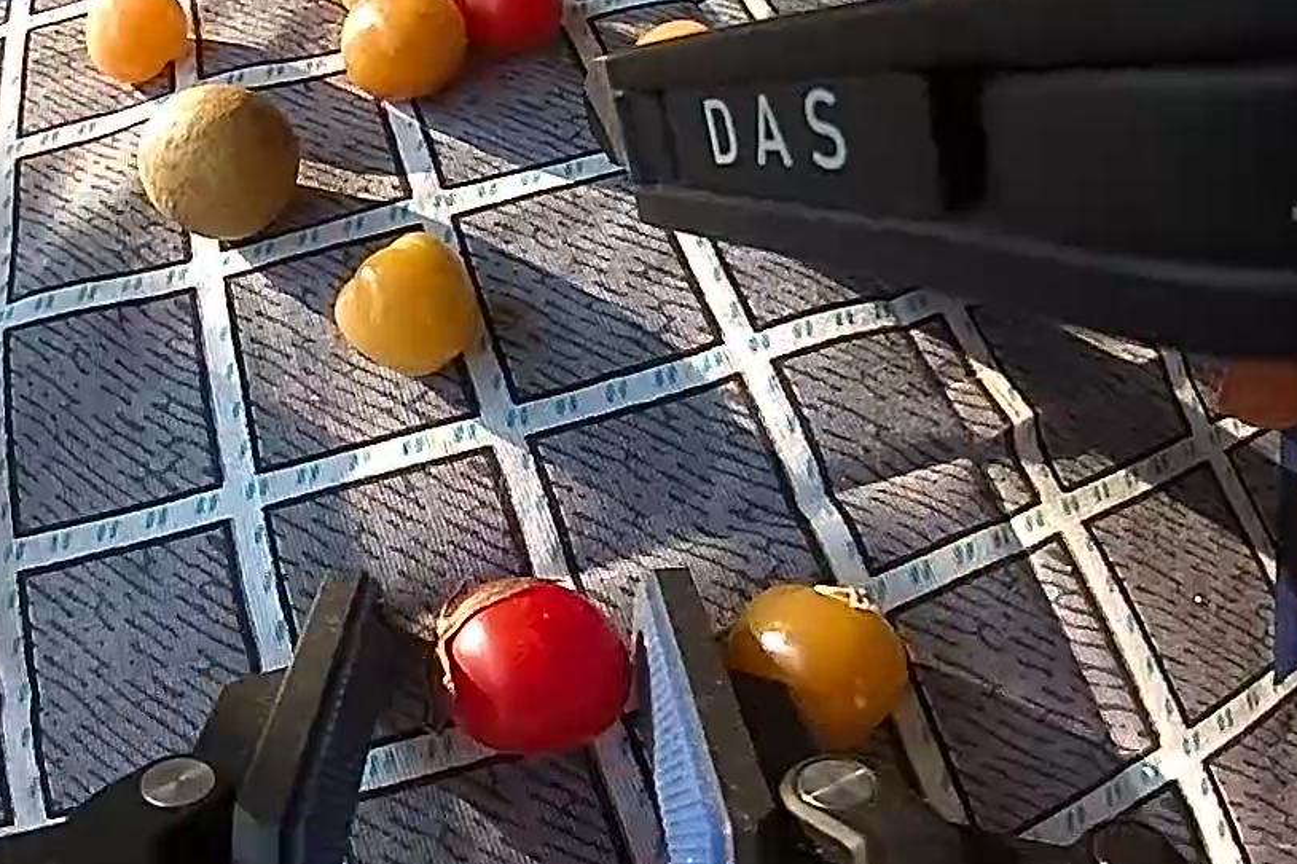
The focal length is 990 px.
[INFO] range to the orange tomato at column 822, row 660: 11cm.
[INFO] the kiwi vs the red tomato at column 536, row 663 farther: The kiwi.
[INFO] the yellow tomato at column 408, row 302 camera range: 14cm.
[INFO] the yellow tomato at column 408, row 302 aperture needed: 2cm.
